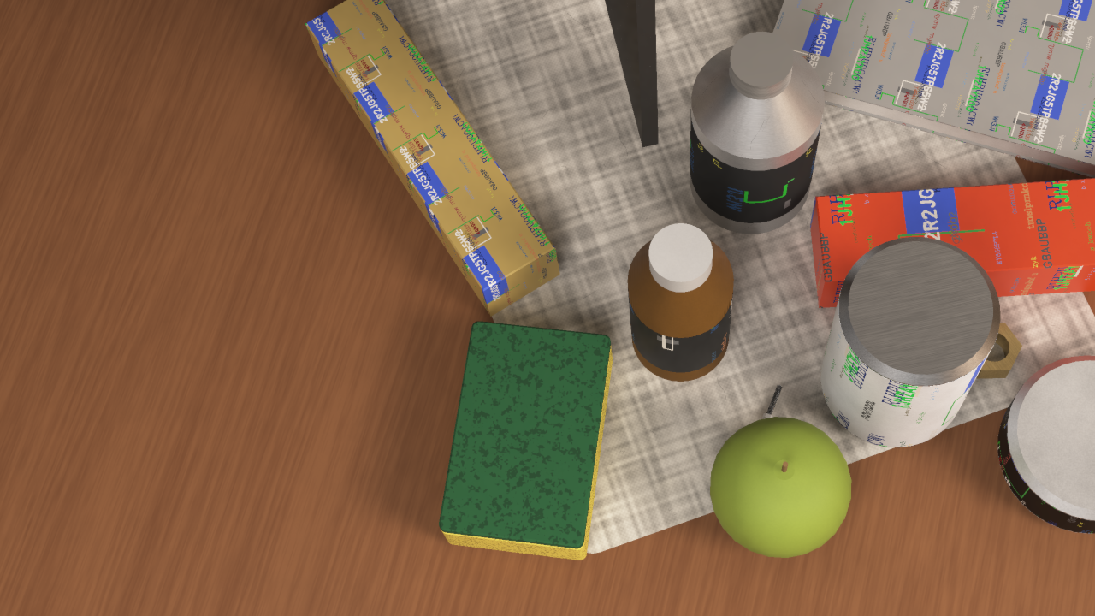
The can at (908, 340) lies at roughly 75.1 cm from the camera.
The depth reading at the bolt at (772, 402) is 85.6 cm.
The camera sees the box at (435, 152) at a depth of 88.3 cm.
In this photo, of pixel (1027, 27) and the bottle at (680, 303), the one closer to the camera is the bottle at (680, 303).
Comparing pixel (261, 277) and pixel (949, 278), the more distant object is pixel (261, 277).
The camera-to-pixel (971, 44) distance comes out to 90.9 cm.
